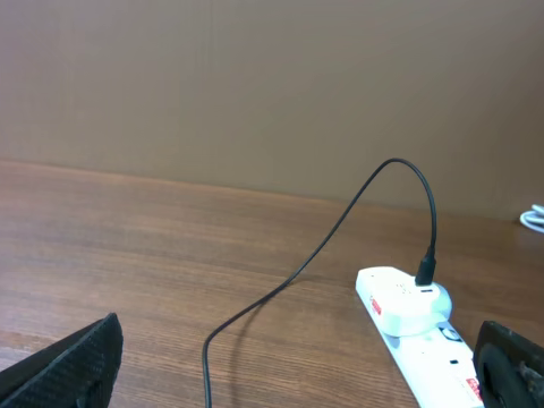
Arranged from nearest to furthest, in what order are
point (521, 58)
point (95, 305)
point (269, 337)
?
point (269, 337) → point (95, 305) → point (521, 58)

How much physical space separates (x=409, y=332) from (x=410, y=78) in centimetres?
37.7

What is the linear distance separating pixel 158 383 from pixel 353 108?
447 mm

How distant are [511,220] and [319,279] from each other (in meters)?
0.381

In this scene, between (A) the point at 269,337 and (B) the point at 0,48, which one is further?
(B) the point at 0,48

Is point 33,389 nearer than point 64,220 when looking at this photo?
Yes

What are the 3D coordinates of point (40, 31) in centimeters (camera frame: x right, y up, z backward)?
(-36.9, 27.7, -61.0)

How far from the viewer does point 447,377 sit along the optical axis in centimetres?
27.4

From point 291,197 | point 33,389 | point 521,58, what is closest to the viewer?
point 33,389

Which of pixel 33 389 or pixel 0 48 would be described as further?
pixel 0 48

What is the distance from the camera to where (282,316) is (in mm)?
366

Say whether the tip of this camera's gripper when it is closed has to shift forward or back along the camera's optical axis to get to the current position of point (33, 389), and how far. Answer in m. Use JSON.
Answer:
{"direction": "back", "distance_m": 0.027}

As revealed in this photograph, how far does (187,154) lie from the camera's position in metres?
0.651

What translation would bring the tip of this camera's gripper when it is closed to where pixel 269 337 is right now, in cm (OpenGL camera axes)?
(-0.9, -8.8, -24.6)

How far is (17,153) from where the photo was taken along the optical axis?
28.37 inches

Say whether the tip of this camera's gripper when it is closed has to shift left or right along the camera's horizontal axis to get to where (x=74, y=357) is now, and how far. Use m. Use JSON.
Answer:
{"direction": "left", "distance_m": 0.047}

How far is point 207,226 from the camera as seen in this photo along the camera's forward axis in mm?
525

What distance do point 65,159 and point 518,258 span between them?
770 mm

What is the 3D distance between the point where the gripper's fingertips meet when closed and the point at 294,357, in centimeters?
24.7

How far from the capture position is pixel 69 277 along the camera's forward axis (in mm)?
412

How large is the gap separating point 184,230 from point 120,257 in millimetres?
92

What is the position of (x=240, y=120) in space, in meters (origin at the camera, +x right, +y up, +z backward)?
(-0.050, 0.136, -0.605)

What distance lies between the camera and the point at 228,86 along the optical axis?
58.6 centimetres

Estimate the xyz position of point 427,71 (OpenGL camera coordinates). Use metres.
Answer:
(0.226, 0.192, -0.515)

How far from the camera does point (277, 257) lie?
0.460 metres

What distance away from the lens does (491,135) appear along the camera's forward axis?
533mm

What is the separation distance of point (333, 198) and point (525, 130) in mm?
310
